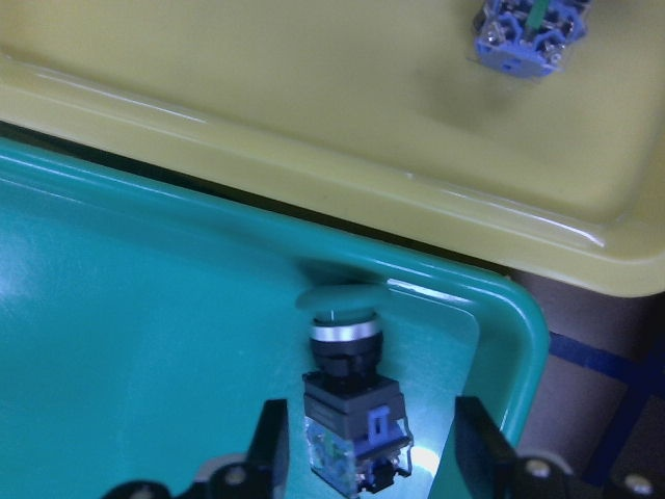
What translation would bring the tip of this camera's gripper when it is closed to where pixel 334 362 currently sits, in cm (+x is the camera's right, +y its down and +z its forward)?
(-1.2, -1.3, 3.2)

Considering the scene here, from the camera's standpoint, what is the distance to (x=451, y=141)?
0.20 m

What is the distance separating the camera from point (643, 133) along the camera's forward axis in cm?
19.8

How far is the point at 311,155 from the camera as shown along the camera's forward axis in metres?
0.20

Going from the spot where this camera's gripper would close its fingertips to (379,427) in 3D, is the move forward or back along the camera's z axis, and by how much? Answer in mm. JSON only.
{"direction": "forward", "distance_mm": 26}

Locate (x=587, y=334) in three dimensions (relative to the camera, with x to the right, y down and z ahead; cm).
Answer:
(11.1, 3.7, 21.1)

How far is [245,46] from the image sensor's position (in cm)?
20.4

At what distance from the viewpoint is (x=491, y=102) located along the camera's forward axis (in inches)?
7.90

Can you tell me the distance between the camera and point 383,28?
20.0 centimetres

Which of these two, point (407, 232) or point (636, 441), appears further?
point (636, 441)

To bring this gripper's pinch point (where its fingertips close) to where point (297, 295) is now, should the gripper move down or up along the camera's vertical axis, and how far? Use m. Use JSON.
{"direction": "up", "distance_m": 0.037}

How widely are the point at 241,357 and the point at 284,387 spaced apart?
0.02 m

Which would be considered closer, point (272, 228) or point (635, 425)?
point (272, 228)

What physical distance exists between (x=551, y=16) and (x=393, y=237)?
0.318 feet

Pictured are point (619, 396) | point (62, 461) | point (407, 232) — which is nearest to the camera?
point (407, 232)

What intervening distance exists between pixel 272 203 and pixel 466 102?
91 millimetres

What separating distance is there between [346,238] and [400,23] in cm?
9.2

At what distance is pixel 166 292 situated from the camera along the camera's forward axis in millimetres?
219

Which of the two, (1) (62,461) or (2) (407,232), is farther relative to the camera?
(1) (62,461)

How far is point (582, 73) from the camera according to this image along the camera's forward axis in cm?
19.7

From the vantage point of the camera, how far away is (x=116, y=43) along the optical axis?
20.8 cm

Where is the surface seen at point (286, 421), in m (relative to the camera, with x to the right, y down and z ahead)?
(-0.014, 0.051, 0.143)

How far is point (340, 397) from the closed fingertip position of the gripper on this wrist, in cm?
2.4

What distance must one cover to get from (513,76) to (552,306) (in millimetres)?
99

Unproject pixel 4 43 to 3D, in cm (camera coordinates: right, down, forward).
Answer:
(-14.5, -9.1, 21.1)

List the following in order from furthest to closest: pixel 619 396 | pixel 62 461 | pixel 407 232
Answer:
1. pixel 62 461
2. pixel 619 396
3. pixel 407 232

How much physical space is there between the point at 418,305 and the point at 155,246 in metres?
0.12
